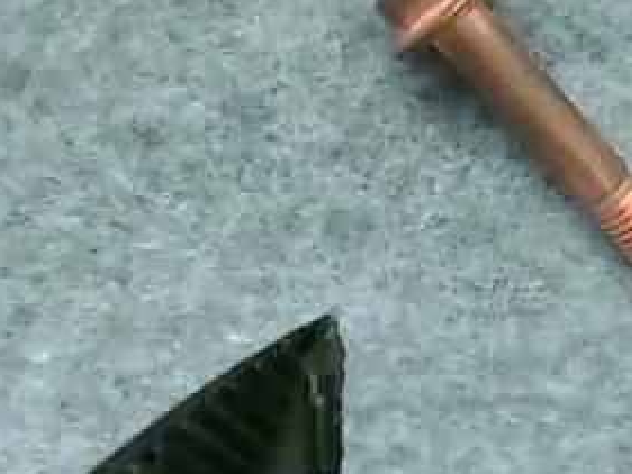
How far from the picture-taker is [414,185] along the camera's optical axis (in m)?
0.162

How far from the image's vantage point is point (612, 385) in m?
0.168

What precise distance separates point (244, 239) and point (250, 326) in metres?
0.015

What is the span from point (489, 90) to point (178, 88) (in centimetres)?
4.9

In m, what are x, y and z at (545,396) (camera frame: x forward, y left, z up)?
(0.169, -0.038, -0.027)

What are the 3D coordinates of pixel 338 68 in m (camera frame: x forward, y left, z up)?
(0.159, -0.004, 0.027)

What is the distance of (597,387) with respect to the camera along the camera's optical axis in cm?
16.8

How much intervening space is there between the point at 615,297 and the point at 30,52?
0.102m

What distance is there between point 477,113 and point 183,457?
0.077 metres

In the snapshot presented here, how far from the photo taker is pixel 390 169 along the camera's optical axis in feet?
0.531

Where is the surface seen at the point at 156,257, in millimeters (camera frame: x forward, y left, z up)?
(169, 26, -3)

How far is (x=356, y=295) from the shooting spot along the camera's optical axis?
0.168m

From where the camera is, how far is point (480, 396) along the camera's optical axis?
0.170 m

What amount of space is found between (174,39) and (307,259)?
0.041m

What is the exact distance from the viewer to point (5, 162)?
0.168 m

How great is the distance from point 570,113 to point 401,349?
0.048m

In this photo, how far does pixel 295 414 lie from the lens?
11.8 centimetres

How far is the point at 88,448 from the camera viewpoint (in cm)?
17.9
